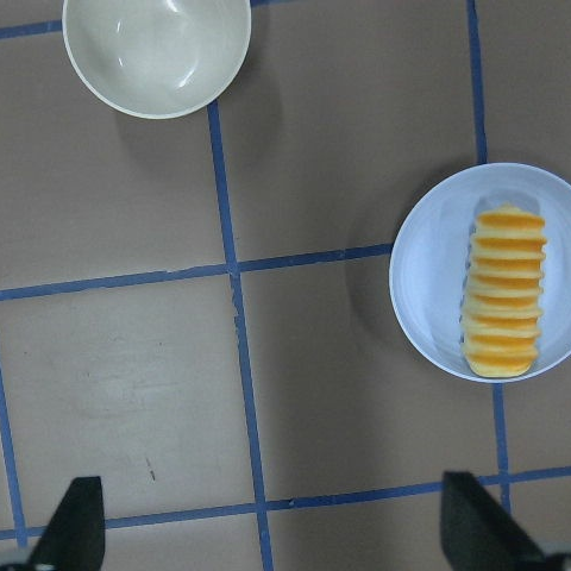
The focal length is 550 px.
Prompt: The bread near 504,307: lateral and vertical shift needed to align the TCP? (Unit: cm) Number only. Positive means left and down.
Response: [-22.9, -0.4]

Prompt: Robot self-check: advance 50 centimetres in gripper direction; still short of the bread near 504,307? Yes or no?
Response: no

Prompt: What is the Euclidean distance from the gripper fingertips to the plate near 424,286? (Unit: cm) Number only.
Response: 40.7

